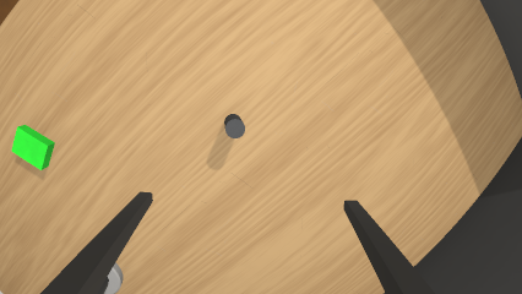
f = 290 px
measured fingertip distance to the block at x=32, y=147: 41 cm
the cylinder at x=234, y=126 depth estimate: 38 cm
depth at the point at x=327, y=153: 46 cm
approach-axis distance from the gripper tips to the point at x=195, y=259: 26 cm
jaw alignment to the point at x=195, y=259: 10 cm to the left, then 25 cm down
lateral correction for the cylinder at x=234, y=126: 2 cm to the left
